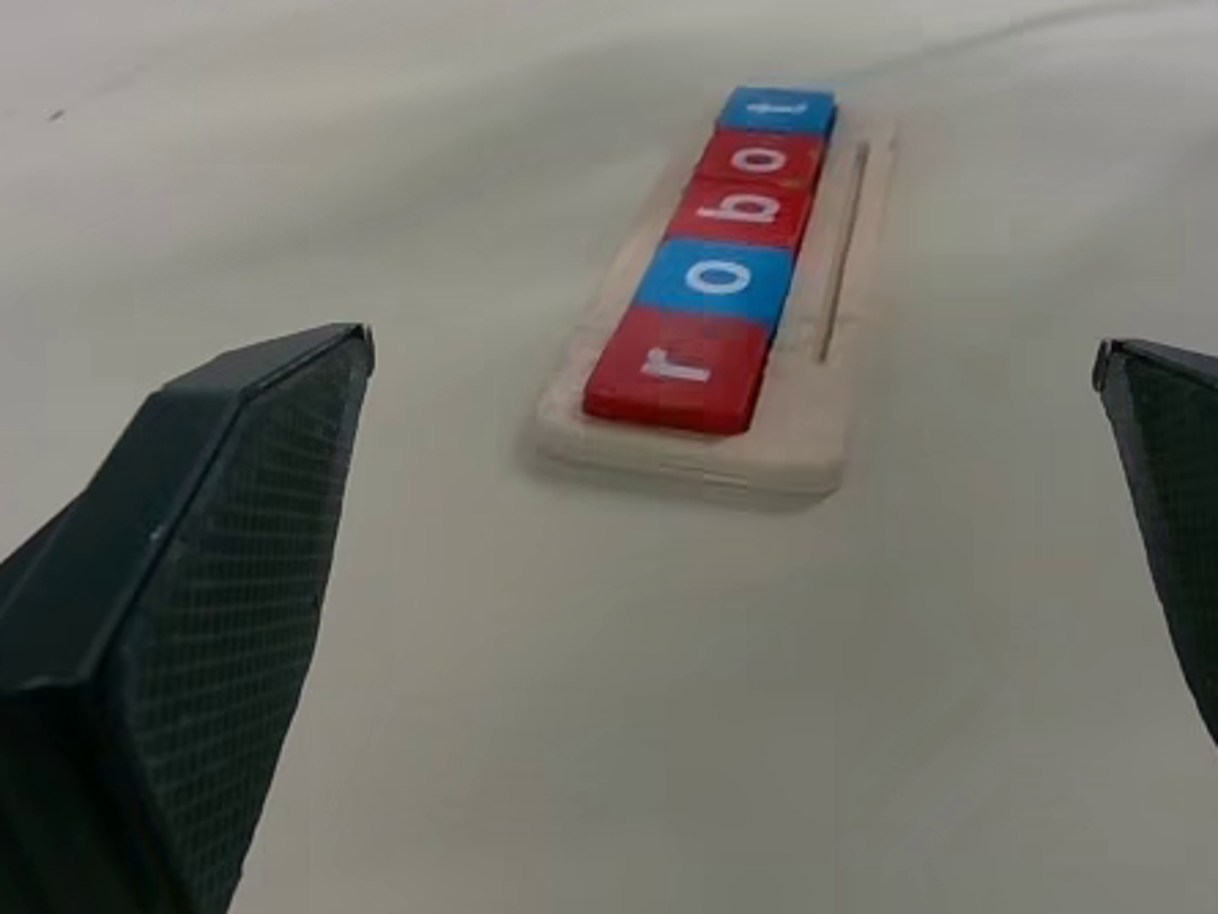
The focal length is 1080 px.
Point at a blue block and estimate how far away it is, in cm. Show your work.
Position in the image: (710, 280)
Edges: (650, 265), (787, 293)
Apparent size = √((787 − 650)² + (293 − 265)²) = 140 px
Actual size ≈ 3.5 cm
Distance from the camera = focal length × actual size ÷ apparent size = 1080 × 3.5 ÷ 140 = 27.0 cm
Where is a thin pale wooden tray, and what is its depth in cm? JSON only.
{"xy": [789, 452], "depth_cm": 21.8}
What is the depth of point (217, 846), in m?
0.07
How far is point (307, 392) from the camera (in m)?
0.08
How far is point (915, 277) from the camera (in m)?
0.28
